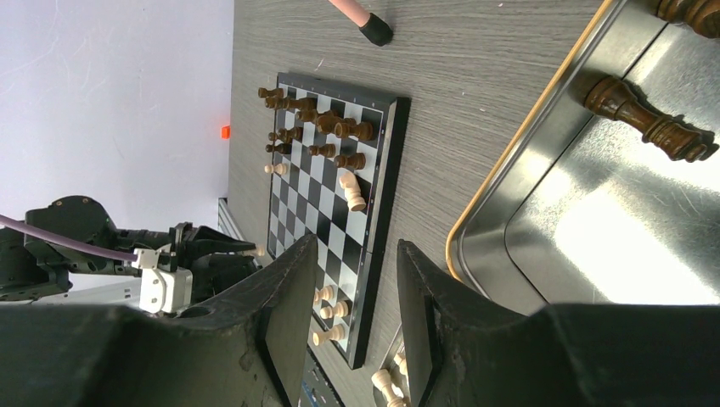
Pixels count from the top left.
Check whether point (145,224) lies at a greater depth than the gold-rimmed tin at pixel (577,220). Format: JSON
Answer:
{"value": true}
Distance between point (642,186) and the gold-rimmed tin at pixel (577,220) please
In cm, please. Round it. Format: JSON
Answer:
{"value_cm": 3}
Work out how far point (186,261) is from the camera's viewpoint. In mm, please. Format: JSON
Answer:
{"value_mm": 417}
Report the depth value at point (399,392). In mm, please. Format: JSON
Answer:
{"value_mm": 339}
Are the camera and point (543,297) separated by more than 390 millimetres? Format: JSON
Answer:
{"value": false}
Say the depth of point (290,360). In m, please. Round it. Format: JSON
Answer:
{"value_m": 0.09}
